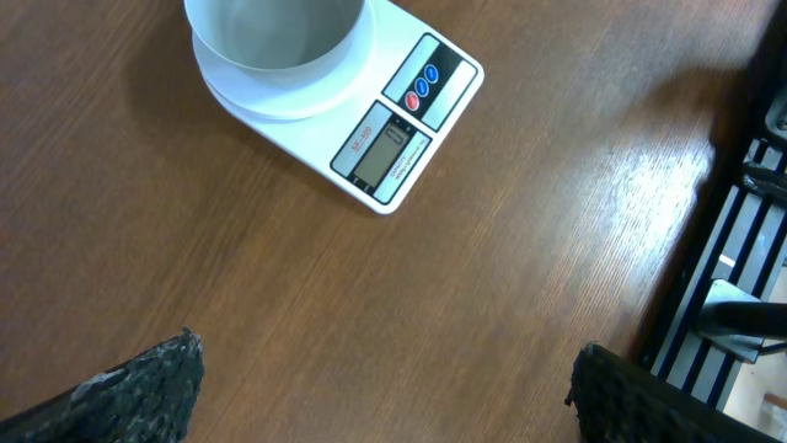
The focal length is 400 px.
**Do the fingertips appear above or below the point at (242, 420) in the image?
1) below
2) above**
2) above

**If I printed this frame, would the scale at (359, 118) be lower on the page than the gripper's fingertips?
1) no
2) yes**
1) no

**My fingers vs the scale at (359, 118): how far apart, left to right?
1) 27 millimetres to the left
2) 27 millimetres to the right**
1) 27 millimetres to the left

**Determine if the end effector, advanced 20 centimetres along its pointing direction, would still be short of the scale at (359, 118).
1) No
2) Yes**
2) Yes

